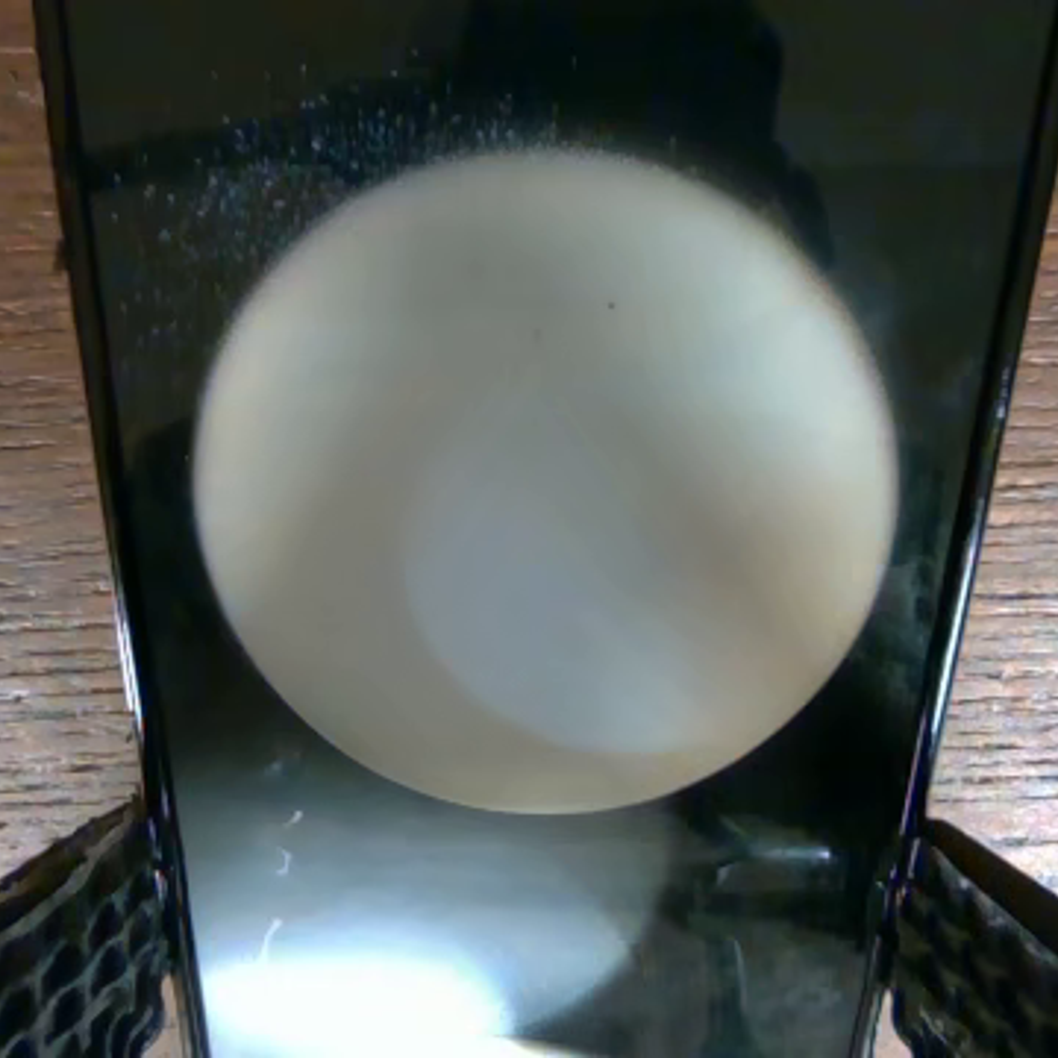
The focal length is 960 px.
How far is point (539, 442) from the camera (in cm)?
8.0
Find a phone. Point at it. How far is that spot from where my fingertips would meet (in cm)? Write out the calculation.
Where the fingertips would meet: pixel (539, 869), depth ≈ 9.5 cm
Phone: pixel (659, 927), depth ≈ 10.0 cm
Ahead = object depth - fingertip depth = 10.0 - 9.5 = 0.5 cm
Right of the fingertips ≈ 1.3 cm
Down from the fingertips ≈ 0.8 cm
Total distance = sqrt(ahead^2 + right^2 + down^2) = sqrt(0.5^2 + 1.3^2 + 0.8^2) = 1.6 cm
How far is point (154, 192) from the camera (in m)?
0.07
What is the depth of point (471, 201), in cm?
7.5
